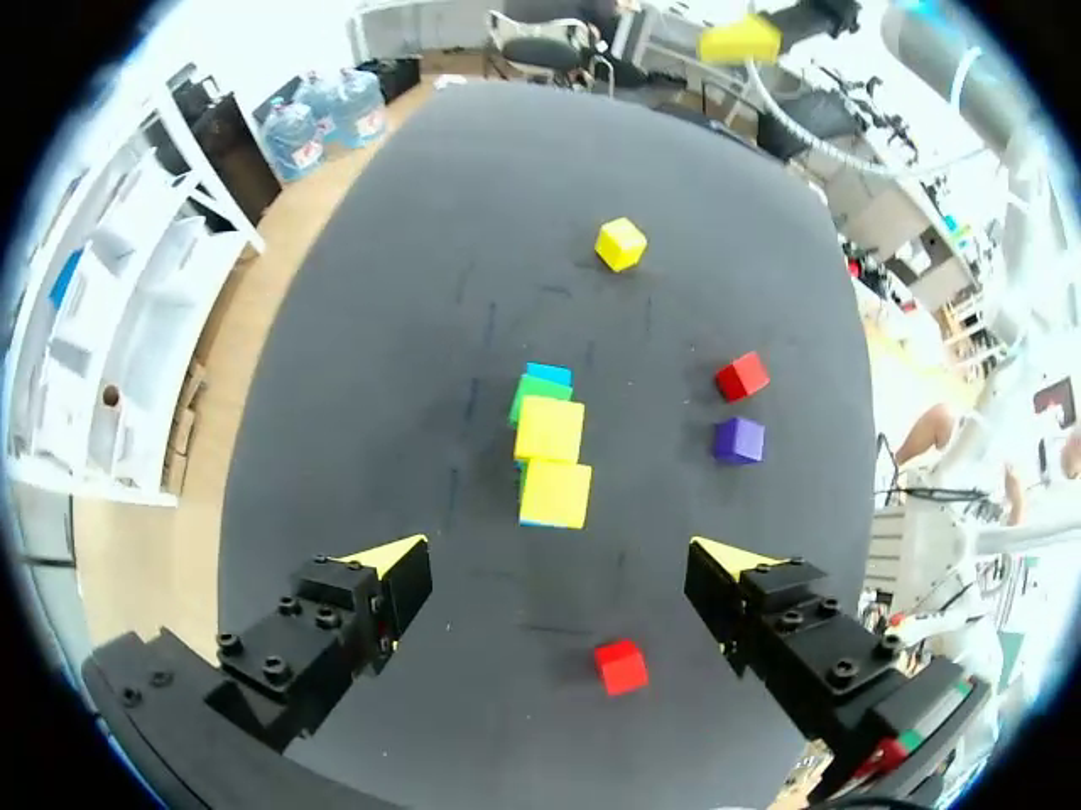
Question: Drag the purple cube at <740, 437> horizontally toward the nearest side edge of the frame. Which of its sides is at the front, right or left?
Answer: Right

Question: If the image were rotated 180 degrees, which side would the purple cube at <740, 437> be on, left or right?
Answer: Left

Question: Sorting by position in the frame with the lowest in the image listed first, which of the small yellow cube at <558, 488> or the red cube at <620, 662> comes first?
Answer: The red cube

